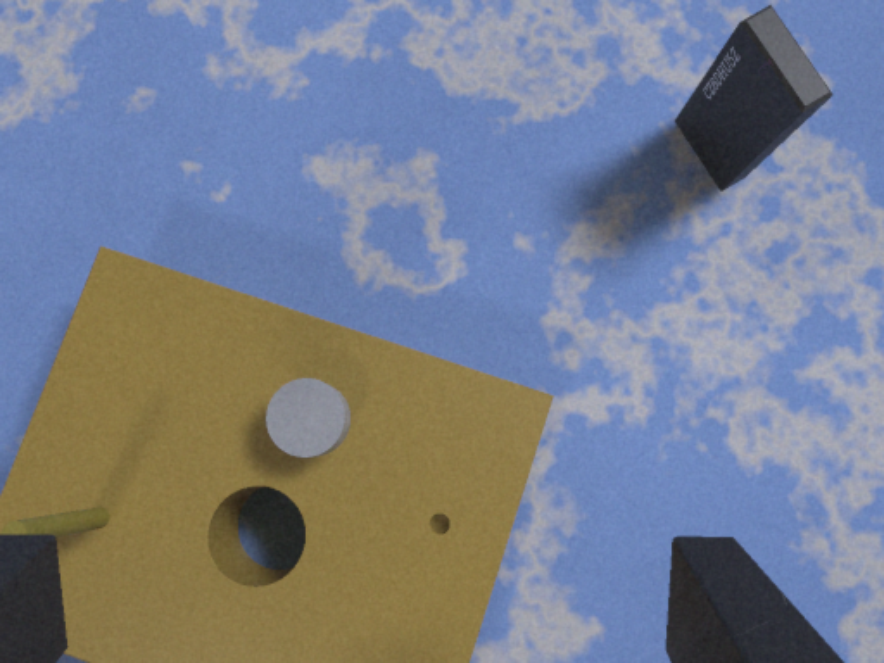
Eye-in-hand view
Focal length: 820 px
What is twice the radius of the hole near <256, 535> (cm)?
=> 2.1
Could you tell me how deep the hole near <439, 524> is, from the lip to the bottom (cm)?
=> 0.3
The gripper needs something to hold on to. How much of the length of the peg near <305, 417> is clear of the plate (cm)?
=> 1.0
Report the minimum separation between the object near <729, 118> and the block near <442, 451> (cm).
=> 7.0
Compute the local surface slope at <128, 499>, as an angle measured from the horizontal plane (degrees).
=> 0
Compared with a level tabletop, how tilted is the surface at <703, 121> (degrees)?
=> 90
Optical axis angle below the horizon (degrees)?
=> 82
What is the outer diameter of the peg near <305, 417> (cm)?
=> 1.6
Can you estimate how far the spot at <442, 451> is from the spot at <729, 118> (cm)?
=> 9.9
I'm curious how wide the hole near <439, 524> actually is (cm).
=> 0.4
